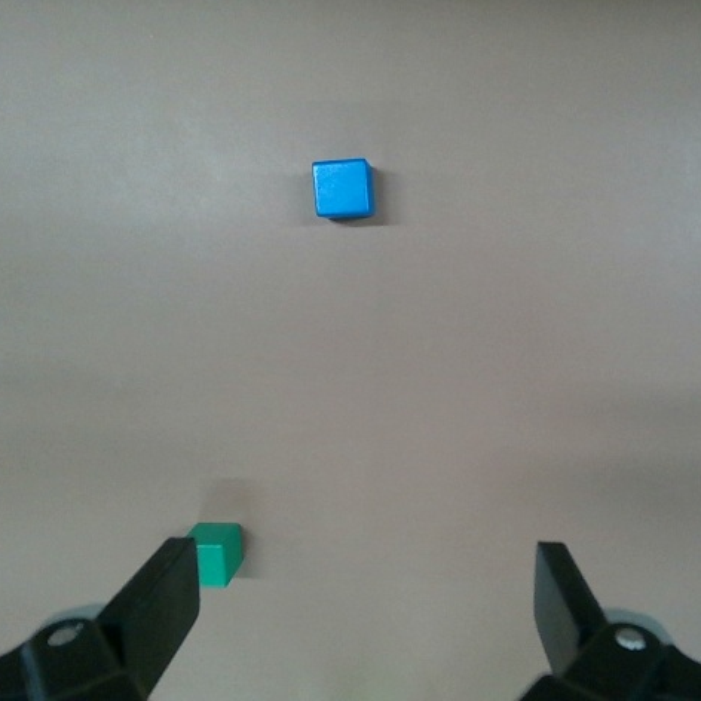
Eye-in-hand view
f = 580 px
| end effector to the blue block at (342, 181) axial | 38.7 cm |
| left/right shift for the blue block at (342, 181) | left: 4.8 cm |
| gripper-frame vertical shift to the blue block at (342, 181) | up: 16.8 cm |
